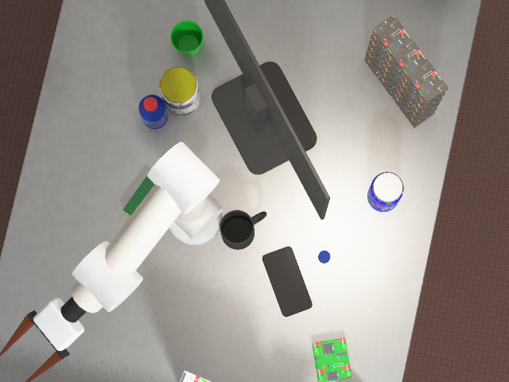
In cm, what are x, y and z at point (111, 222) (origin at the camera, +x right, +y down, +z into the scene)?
(-31.6, 7.0, 356.2)

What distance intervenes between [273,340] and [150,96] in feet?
1.955

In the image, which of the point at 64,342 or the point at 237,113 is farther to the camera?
the point at 237,113

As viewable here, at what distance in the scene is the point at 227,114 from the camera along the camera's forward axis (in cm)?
358.4

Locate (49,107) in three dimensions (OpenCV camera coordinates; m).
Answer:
(-0.458, -0.186, 3.599)

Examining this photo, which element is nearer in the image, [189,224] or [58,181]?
[189,224]

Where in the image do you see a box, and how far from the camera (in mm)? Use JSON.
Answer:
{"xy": [404, 72], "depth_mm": 3302}

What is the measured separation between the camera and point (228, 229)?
355.4 centimetres

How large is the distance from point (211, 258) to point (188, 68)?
16.99 inches

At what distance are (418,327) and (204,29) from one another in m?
1.153

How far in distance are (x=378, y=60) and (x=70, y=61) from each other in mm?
696

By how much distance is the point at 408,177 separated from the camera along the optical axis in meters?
3.570

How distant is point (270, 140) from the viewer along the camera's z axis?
11.727 feet

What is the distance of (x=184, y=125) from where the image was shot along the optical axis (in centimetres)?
359.1

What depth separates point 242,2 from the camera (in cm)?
362.9

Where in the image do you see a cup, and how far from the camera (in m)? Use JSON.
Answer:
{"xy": [187, 37], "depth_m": 3.615}

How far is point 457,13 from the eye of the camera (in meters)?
3.621

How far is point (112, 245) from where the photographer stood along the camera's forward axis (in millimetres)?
3022

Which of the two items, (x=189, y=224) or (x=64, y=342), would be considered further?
(x=189, y=224)
